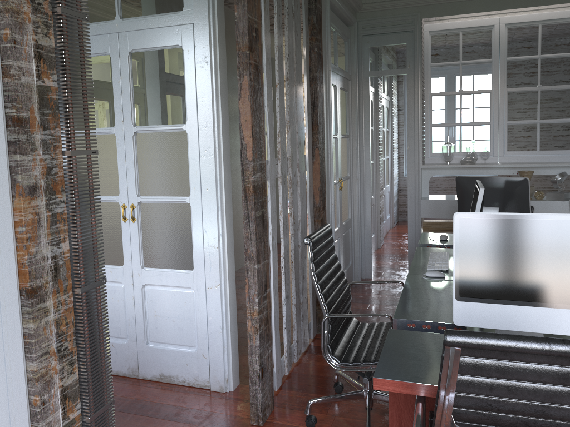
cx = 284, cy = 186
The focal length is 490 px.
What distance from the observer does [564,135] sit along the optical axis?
16.0 ft

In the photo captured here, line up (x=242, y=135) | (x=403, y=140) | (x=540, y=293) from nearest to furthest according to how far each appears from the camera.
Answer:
(x=540, y=293)
(x=242, y=135)
(x=403, y=140)

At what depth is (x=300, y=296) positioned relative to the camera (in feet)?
11.2

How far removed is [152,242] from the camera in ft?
10.0

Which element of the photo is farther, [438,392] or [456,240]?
[456,240]

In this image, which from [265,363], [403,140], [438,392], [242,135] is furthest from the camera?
[403,140]

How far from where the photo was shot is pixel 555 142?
4910 mm

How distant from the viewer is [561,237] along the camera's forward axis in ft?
5.64

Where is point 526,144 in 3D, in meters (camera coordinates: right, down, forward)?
(2.45, -0.42, 4.99)

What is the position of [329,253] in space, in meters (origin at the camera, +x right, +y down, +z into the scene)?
(0.24, 0.37, 2.70)

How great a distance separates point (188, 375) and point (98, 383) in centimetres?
165

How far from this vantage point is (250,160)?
8.12ft

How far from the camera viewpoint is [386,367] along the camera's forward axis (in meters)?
1.65

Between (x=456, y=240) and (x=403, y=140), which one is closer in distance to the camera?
(x=456, y=240)

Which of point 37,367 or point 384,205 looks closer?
point 37,367

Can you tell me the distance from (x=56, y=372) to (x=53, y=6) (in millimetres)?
1015

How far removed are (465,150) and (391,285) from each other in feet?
5.32

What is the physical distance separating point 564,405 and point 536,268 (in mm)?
634

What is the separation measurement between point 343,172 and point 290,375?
217 cm

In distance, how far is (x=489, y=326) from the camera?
5.81 feet

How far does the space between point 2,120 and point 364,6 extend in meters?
4.35

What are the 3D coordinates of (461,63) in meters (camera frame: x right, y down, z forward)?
(1.83, -1.27, 5.11)

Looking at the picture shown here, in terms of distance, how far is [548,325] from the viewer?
5.61 feet
